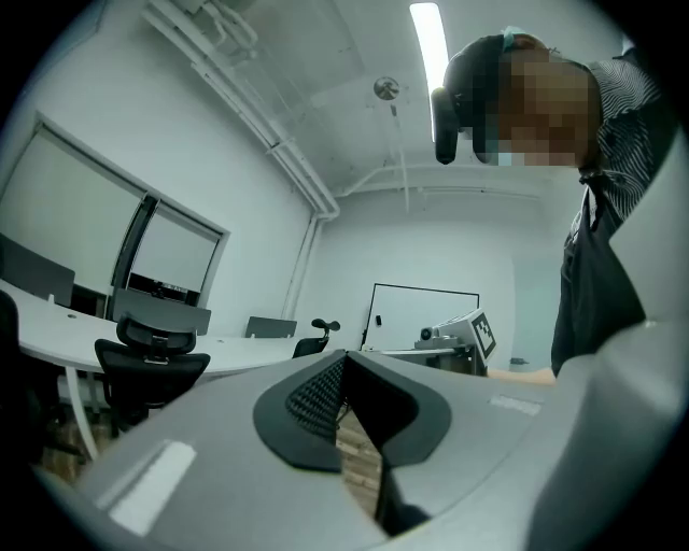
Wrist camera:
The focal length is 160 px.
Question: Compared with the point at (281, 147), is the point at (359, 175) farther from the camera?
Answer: yes

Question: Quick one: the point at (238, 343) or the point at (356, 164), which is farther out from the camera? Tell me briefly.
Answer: Probably the point at (356, 164).

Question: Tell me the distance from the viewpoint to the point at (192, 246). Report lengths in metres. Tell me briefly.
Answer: Roughly 1.23 m from the viewpoint.

